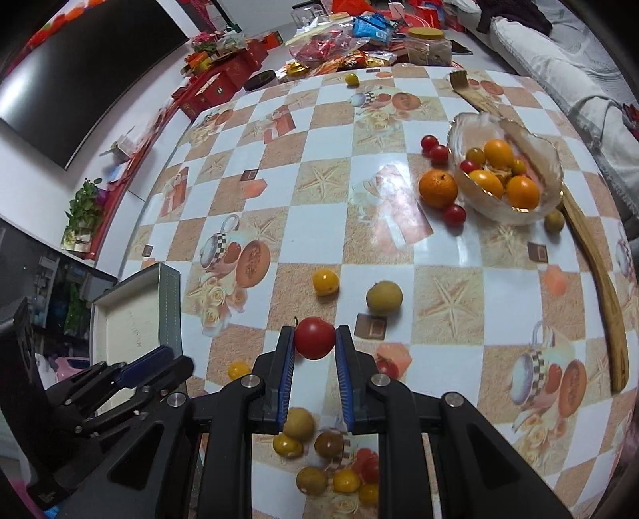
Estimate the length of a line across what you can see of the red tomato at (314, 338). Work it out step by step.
True size ≈ 2.2 cm
Edge pixels: (314, 316), (314, 360)
Apparent size = 360 - 316 = 44 px
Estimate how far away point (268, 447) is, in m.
0.179
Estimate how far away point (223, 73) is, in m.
1.480
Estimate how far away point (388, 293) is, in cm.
17.2
